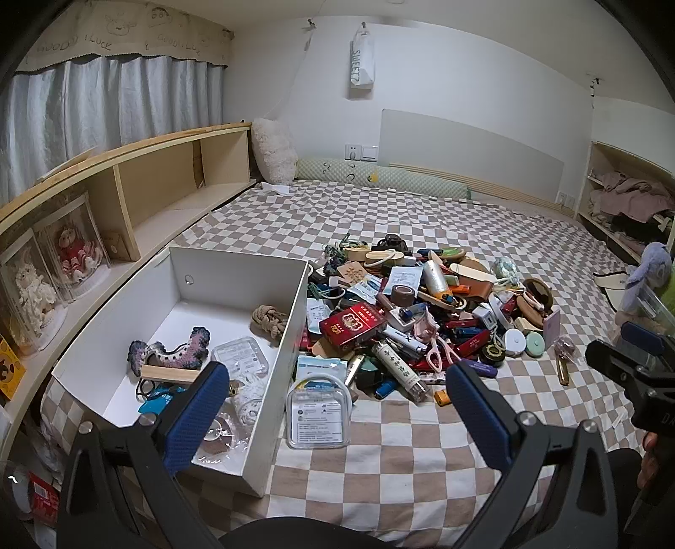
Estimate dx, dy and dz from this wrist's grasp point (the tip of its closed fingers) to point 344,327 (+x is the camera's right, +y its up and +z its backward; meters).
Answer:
(0.013, -0.021, -0.246)

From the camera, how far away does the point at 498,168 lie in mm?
1123

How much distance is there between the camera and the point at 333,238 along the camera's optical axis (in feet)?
2.40

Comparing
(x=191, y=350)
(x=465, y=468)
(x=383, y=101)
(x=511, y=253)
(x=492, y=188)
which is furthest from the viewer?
(x=492, y=188)

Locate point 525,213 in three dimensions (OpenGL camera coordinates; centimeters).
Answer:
(101.7, 40.2, -106.3)

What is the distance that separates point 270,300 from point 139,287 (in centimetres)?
22.6

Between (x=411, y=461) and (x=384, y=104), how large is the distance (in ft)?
4.60

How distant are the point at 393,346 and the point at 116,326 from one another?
0.42 m

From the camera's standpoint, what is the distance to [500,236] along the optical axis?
2.724 feet

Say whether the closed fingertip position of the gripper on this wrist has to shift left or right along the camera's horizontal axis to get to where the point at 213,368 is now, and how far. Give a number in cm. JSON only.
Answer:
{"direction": "left", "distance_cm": 5.1}

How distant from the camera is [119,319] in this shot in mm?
277

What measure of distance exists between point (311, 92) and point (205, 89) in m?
0.55

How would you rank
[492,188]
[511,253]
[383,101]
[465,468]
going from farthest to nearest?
[492,188] → [383,101] → [511,253] → [465,468]

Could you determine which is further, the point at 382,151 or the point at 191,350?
the point at 382,151

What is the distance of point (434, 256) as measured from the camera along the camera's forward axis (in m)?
0.60

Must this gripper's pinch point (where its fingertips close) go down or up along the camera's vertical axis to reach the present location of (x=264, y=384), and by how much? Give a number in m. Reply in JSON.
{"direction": "down", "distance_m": 0.079}

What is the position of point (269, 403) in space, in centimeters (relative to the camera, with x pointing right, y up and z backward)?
(-5.9, -10.3, -21.3)

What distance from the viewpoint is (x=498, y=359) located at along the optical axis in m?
0.36

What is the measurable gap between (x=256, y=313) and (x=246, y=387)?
0.14m

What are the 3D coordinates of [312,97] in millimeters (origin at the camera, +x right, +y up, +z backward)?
(-116, 994, -1072)

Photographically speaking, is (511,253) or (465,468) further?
(511,253)

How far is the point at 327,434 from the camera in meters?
0.27

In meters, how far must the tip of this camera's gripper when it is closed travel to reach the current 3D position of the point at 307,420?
0.20

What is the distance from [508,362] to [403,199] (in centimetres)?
85.7

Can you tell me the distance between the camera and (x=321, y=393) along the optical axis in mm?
304

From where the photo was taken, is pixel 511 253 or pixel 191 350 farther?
pixel 511 253

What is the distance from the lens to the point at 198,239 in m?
0.65
